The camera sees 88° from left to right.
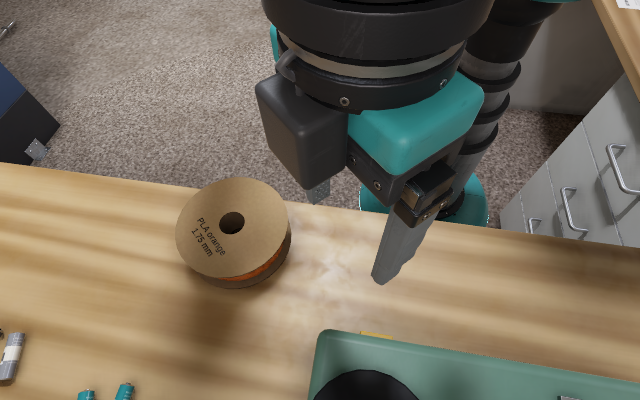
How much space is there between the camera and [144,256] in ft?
1.45

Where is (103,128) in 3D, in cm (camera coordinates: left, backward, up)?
(105.5, -161.9, 34.8)

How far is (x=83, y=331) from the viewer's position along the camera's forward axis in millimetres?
393

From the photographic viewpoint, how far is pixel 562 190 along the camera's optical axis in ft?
2.78

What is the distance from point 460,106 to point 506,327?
1.217 feet

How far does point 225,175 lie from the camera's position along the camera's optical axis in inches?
57.17

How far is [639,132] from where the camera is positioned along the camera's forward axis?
0.68 metres

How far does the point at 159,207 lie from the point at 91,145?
1.40 m

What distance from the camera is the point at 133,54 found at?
192.5cm

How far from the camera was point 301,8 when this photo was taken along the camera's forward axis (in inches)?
3.17

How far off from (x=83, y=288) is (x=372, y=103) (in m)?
0.47

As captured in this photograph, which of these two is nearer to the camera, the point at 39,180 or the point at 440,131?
the point at 440,131

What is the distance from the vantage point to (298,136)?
0.356 feet

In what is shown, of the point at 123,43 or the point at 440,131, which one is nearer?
the point at 440,131

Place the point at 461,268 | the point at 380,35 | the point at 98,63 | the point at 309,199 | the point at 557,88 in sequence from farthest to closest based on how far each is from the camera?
the point at 98,63
the point at 557,88
the point at 461,268
the point at 309,199
the point at 380,35

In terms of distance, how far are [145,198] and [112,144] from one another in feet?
4.32

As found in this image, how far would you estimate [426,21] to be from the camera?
7.7 centimetres

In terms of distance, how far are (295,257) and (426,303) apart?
171 mm

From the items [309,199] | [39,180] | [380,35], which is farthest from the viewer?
[39,180]

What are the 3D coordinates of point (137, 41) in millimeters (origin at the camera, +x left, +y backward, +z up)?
(1094, -1991, 950)

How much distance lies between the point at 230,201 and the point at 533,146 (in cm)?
153.4

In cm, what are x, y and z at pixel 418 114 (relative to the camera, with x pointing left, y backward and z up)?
(-3.1, -10.3, 2.7)

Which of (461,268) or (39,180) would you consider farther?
(39,180)
